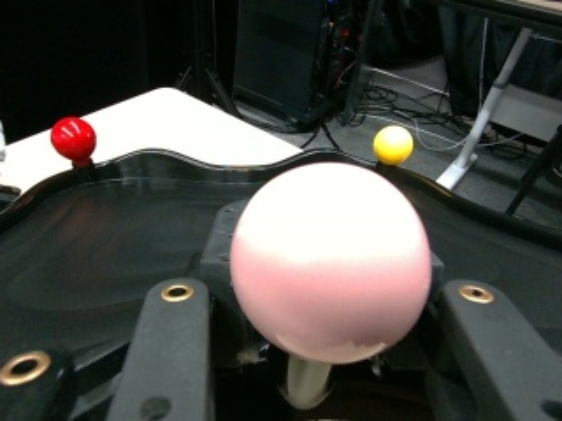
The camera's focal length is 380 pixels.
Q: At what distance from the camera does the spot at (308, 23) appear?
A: 1.455 m
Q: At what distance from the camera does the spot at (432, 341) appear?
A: 0.076 m
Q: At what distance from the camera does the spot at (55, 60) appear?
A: 1.145 m
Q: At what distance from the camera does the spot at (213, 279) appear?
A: 0.079 m
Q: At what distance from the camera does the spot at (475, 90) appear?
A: 1.822 m
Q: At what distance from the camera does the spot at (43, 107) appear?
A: 1.175 m
